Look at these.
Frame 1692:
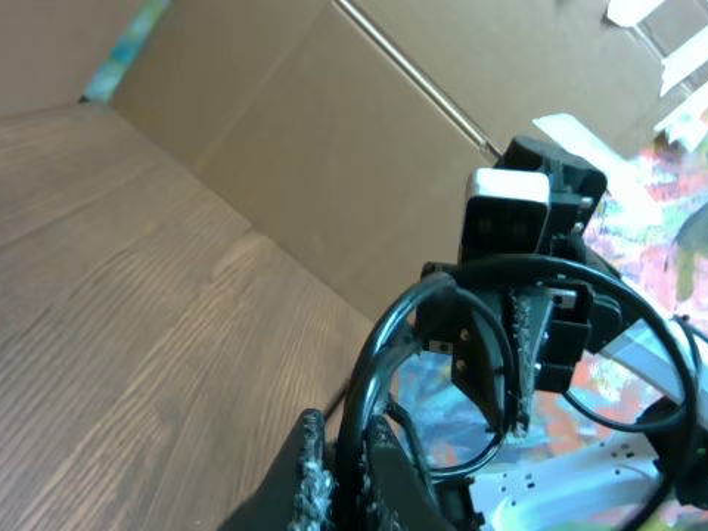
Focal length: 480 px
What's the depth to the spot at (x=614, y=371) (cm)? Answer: Approximately 110.1 cm.
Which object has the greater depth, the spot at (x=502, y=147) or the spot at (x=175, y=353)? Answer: The spot at (x=502, y=147) is the farther one.
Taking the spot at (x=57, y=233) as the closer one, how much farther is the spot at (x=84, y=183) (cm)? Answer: 10.3 cm.
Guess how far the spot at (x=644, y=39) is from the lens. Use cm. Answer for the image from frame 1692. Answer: Maybe 81.9 cm.
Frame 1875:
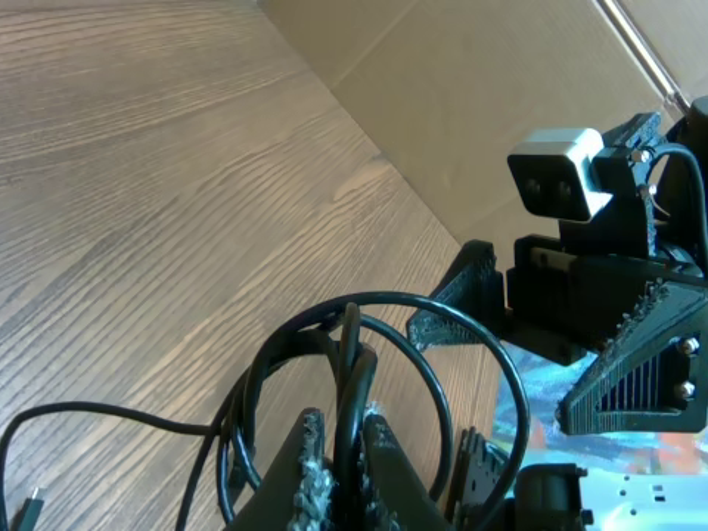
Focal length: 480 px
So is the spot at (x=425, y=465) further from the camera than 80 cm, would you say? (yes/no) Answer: no
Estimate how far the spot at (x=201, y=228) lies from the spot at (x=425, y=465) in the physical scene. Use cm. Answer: I get 39.4 cm.
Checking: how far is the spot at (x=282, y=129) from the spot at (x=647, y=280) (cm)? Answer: I'd say 62.6 cm.
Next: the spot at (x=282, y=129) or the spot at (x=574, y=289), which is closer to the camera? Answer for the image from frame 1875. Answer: The spot at (x=574, y=289), it seems.
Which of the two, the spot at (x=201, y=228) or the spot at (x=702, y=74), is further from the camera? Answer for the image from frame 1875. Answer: The spot at (x=702, y=74), it's more distant.
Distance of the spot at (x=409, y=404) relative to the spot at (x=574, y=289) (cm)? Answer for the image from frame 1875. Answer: Roughly 41.5 cm.
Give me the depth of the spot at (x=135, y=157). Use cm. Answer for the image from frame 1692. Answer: It's roughly 86.9 cm from the lens.
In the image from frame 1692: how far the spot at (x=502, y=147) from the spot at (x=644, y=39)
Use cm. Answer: Estimated: 28.8 cm.
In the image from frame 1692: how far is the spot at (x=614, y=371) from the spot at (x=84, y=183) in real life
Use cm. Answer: Around 113.9 cm.
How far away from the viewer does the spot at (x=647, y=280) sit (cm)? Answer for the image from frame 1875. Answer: Roughly 21.8 cm from the viewpoint.
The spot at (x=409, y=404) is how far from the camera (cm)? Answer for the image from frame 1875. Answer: It's roughly 63.3 cm from the lens.
